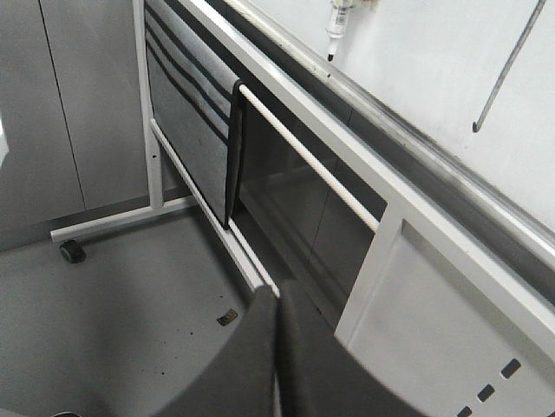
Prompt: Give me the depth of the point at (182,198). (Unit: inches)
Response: 53.2 inches

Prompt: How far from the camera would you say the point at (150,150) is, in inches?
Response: 44.8 inches

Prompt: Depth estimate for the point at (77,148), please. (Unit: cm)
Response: 105.3 centimetres

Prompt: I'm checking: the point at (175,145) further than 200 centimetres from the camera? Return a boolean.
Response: false

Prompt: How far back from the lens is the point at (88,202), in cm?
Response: 118.9 centimetres

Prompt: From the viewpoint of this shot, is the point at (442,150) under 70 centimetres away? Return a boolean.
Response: true

